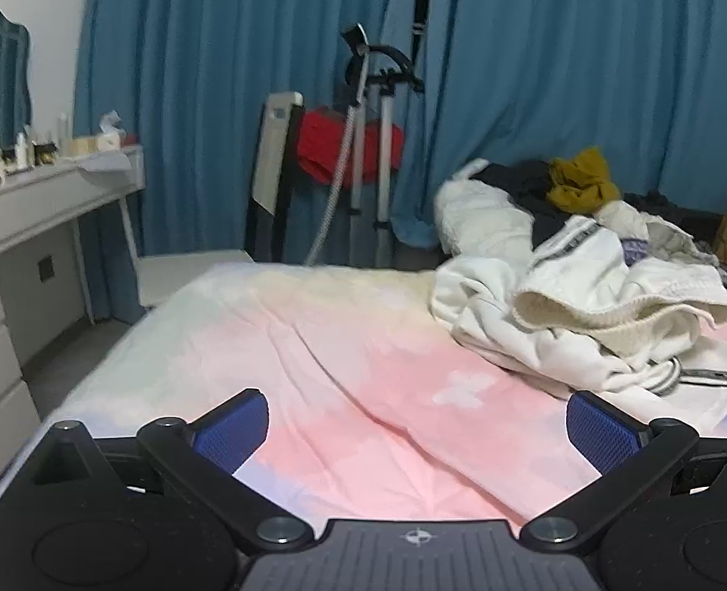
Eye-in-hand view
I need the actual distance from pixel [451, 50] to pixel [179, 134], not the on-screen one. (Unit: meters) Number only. 1.16
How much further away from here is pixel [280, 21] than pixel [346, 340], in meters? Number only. 0.99
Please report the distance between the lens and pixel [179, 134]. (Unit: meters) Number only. 1.80
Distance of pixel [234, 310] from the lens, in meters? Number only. 0.64
